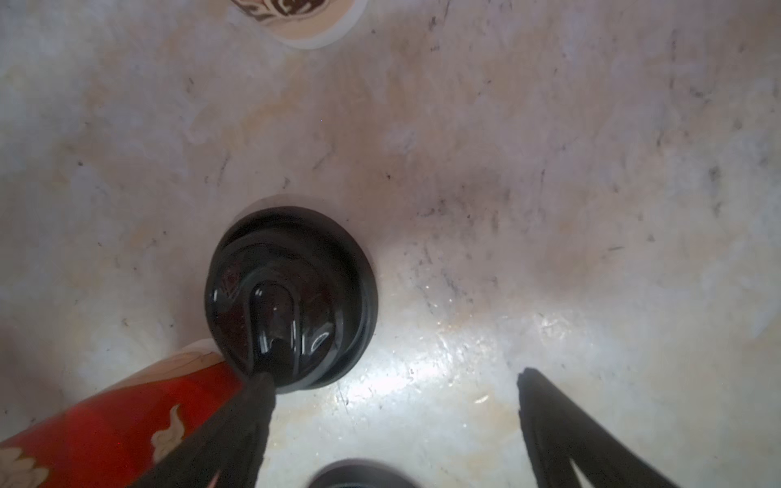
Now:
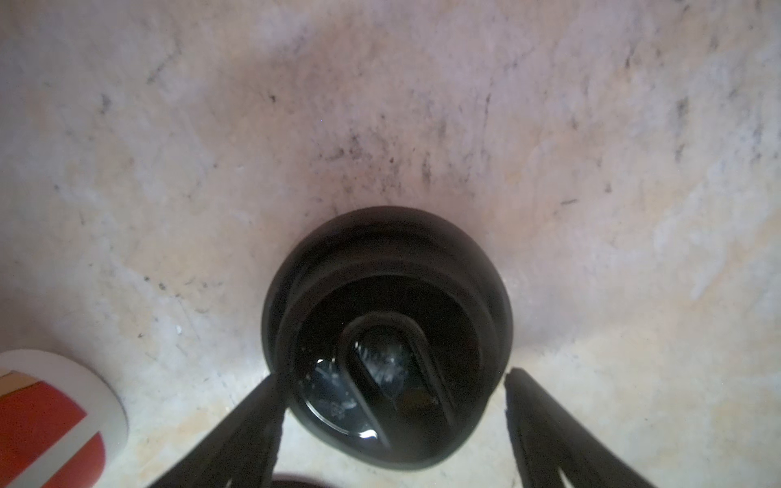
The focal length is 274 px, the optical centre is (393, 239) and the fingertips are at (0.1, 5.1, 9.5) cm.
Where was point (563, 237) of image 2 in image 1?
[612, 277]
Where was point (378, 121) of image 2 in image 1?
[460, 189]
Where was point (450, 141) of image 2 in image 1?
[513, 203]
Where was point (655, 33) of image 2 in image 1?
[681, 120]
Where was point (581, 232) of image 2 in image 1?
[629, 273]
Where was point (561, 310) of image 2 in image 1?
[615, 340]
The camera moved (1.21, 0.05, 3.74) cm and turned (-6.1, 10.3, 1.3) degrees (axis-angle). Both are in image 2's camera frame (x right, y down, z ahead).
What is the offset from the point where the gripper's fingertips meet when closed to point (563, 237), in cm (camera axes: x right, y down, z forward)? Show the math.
Match in image 1: (612, 277)
Lens distortion: small
With the camera's turn undone = (612, 277) rotated by (6.1, -10.3, -1.3) degrees = (540, 241)
Parallax in x = 540 - 563 = -23 px
Pixels from centre = 540 - 393 = 147 px
Depth = (focal length · move right - pixels from centre · move ahead) / parallax = (274 · 1.21 - 147 · 3.74) / (-23) = (331.54 - 549.78) / (-23) = -218.24 / (-23) = 9.5 cm
Right of the camera = (x - centre x) · depth / focal length = (563 - 393) · 9.5 / 274 = 5.9 cm
Down from the camera = (y - centre y) · depth / focal length = (237 - 239) · 9.5 / 274 = -0.1 cm
Offset = (right, down, depth) - fingertips = (5.9, -0.1, 9.5) - (0.1, 5.1, 9.5) = (5.8, -5.2, 0.0) cm
Between the fingers? no
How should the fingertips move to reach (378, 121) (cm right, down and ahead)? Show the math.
Match in image 1: (460, 189)
Lens distortion: small, but non-square pixels can throw off triangulation
Estimated depth ≈ 8.8 cm
Right of the camera ≈ -0.5 cm
Down from the camera ≈ -3.5 cm
Offset = (right, down, depth) - fingertips = (-0.5, -3.5, 8.8) - (0.1, 5.1, 9.5) = (-0.6, -8.6, -0.7) cm
Between the fingers? no
